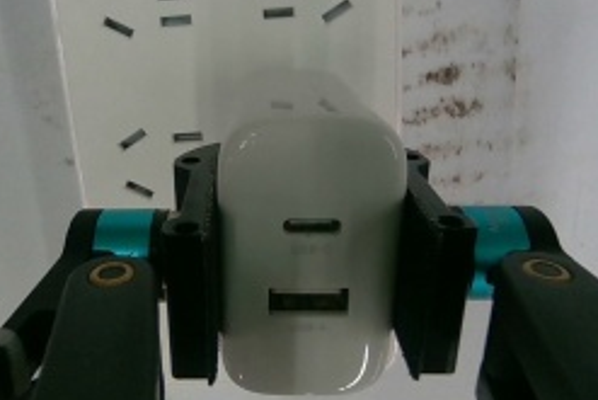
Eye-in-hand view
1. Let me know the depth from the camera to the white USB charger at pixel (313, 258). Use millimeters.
88 mm.
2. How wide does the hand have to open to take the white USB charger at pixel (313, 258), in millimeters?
29 mm.
